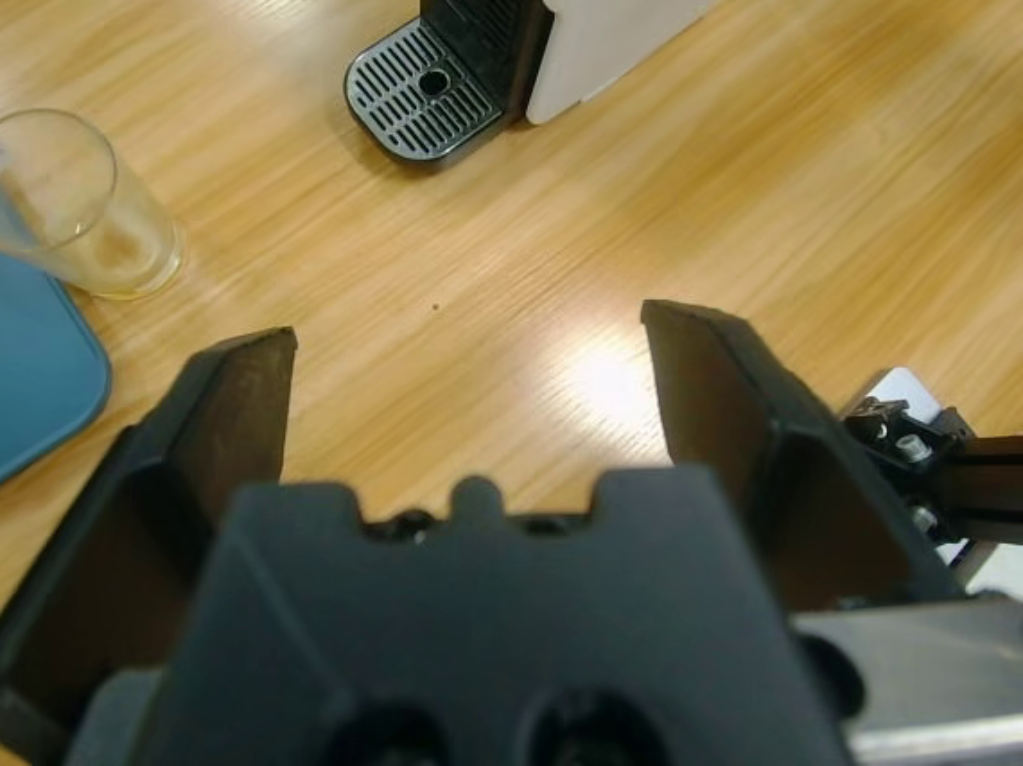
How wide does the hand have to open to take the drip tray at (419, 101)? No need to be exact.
Looks like 86 millimetres.

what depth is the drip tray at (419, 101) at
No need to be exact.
I'd estimate 329 millimetres.

